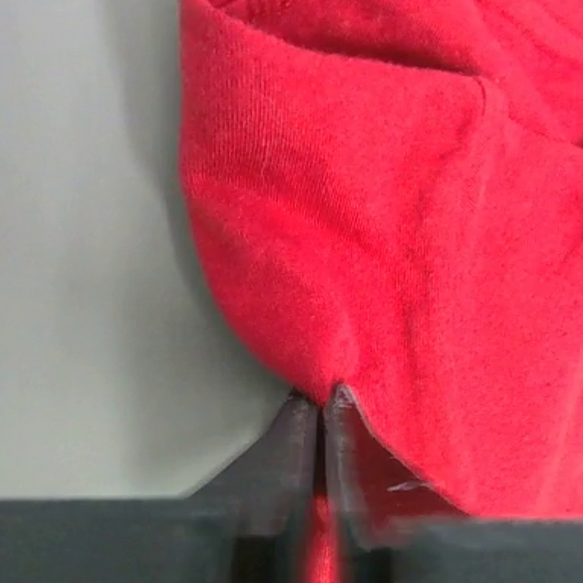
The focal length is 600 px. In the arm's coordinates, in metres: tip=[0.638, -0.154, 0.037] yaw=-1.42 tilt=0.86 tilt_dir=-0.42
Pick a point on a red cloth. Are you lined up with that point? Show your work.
Red cloth: pixel (480, 178)
Where the gripper would land, going straight down: (308, 393)
Error right in the image ≈ 0.050 m
Error up in the image ≈ 0.055 m
Image right, in the arm's axes = (cos(yaw), sin(yaw)) = (cos(-1.42), sin(-1.42)) = (0.150, -0.989)
Image up, in the arm's axes = (-sin(yaw), cos(yaw)) = (0.989, 0.150)
Move = error right * image right + error up * image up = 0.050 * (0.150, -0.989) + 0.055 * (0.989, 0.150) = (0.062, -0.041) m
Target = tip + move = (0.638, -0.154) + (0.062, -0.041) = (0.700, -0.195) m
Length of the move = sqrt(0.062^2 + (-0.041)^2) = 0.074 m
Lined up (within 0.02 m)? 0.074 >= 0.02, so no
